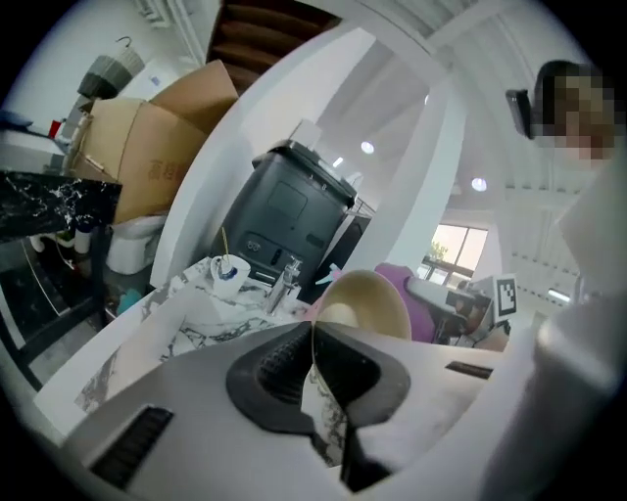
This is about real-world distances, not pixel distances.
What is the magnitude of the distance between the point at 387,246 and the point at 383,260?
66mm

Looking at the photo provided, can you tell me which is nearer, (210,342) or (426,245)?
(210,342)

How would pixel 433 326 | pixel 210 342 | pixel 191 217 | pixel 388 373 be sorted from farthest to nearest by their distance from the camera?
pixel 191 217
pixel 210 342
pixel 433 326
pixel 388 373

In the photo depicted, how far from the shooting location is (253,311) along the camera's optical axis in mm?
354

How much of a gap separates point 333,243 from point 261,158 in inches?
29.39

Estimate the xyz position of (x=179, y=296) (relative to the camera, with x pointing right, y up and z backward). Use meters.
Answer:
(-0.255, -0.086, -0.224)

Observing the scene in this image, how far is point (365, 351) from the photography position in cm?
6.4

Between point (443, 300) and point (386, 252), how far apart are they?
41.2cm

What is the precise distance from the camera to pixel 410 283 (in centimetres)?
18.2

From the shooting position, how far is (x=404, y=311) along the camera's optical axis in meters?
0.125

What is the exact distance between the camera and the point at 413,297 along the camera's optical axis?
17.3 centimetres

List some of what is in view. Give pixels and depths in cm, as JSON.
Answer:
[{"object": "bowl", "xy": [364, 305], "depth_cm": 13.5}, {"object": "pump bottle", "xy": [287, 278], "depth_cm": 37.1}, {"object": "black bin", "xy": [289, 220], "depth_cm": 66.0}, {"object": "white cup", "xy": [226, 272], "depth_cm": 30.9}]

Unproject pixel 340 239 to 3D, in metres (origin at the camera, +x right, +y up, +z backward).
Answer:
(0.209, 0.092, -1.077)

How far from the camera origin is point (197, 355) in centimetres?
5.0

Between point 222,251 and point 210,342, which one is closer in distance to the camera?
point 210,342

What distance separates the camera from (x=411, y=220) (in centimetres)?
52.2

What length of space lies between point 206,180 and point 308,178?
1.485 ft

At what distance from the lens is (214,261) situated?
34.6 cm
